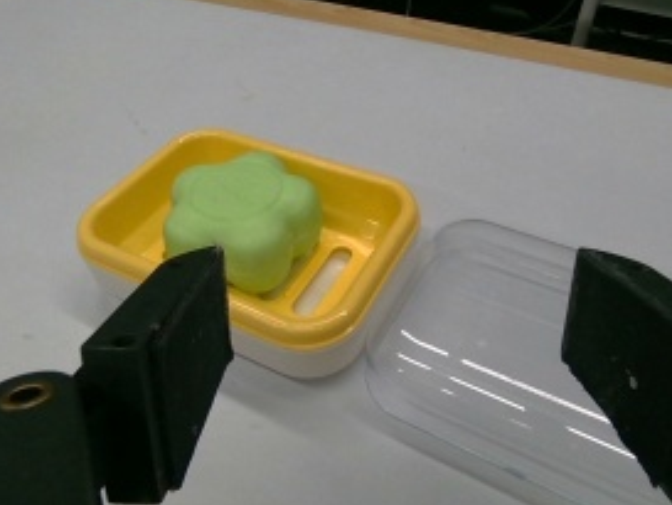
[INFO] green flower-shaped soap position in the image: <244, 222>
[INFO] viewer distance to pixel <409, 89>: 353 millimeters
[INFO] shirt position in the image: shirt not visible
